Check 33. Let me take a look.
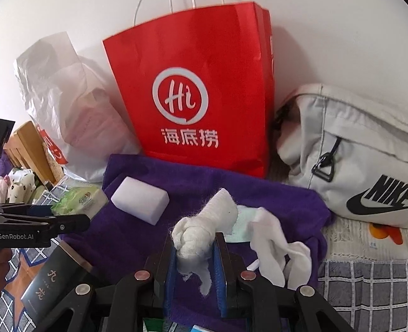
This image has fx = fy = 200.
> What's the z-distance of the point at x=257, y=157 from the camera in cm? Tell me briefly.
Maybe 27.3 centimetres.
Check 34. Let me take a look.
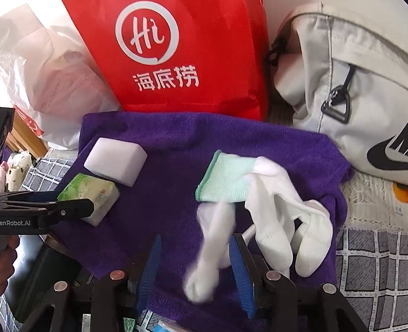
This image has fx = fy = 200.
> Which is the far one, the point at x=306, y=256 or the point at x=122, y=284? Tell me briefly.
Probably the point at x=306, y=256.
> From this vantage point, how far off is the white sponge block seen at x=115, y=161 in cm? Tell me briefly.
22.6 centimetres from the camera.
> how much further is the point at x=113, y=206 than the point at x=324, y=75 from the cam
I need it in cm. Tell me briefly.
5.7 centimetres more distance.
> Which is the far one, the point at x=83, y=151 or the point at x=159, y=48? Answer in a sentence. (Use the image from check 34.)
The point at x=83, y=151 is the farther one.
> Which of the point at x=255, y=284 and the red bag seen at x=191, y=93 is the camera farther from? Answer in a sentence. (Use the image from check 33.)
The more distant is the red bag seen at x=191, y=93.
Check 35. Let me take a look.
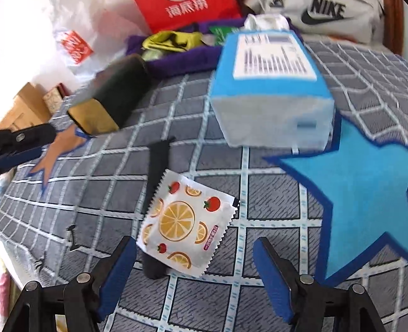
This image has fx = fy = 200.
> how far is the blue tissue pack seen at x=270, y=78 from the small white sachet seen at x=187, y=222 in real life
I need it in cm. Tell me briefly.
About 11.9 centimetres.
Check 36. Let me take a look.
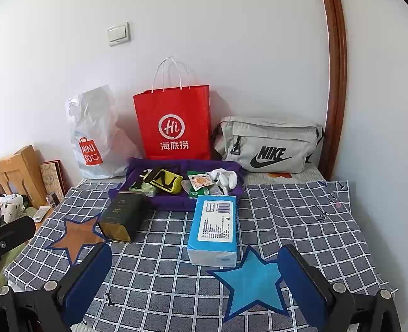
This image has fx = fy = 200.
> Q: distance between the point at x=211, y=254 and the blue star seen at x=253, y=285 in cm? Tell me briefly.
Best guess: 9.9 centimetres.
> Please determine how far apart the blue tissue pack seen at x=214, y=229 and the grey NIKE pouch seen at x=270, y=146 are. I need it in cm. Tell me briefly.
Roughly 36.1 centimetres in a straight line.
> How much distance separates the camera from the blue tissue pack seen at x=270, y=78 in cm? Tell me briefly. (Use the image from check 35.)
Maybe 12.5 centimetres.
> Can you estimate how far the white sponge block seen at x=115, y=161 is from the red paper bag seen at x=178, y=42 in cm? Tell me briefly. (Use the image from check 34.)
approx 15.9 centimetres
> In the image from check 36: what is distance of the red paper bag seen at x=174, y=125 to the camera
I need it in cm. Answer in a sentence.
I'd say 61.0 centimetres.
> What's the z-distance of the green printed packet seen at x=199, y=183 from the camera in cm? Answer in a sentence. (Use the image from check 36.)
I'd estimate 53.1 centimetres.
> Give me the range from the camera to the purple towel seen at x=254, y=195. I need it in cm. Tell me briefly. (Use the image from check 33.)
Looks like 27.7 centimetres.
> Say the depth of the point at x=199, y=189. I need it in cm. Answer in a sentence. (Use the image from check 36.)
The point at x=199, y=189 sits about 52.2 centimetres away.
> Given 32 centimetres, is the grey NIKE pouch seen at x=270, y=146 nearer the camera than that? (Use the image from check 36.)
no
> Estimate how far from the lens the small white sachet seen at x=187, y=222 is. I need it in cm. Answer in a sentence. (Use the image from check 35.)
It's 13.0 centimetres away.
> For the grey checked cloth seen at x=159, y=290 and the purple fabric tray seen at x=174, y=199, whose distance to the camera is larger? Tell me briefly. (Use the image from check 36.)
Looks like the purple fabric tray.
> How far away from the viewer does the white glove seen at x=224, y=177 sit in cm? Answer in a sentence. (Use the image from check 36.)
Its depth is about 52.5 centimetres.
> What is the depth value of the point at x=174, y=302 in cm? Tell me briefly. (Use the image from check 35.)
Maybe 10.4 centimetres.
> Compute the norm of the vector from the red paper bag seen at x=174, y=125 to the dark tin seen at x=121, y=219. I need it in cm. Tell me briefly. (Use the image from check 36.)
34.2 centimetres
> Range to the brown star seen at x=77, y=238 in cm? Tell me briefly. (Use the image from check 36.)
Estimated at 40.1 centimetres.
